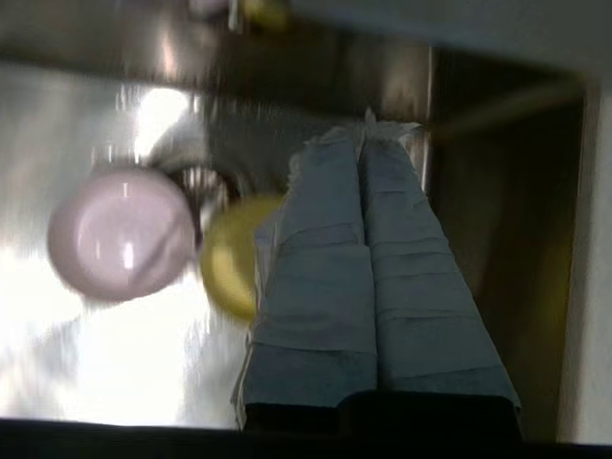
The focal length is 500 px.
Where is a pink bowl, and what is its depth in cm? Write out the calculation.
Position in the image: (120, 237)
Edge pixels: (50, 254), (190, 216)
Apparent size = √((190 - 50)² + (254 - 216)²) = 145 px
Physical size ≈ 13.0 cm
Depth = focal length · physical size / apparent size = 500 · 13.0 / 145 = 44.8 cm
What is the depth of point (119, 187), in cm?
45.9
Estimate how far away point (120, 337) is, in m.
0.47
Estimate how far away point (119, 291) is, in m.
0.46
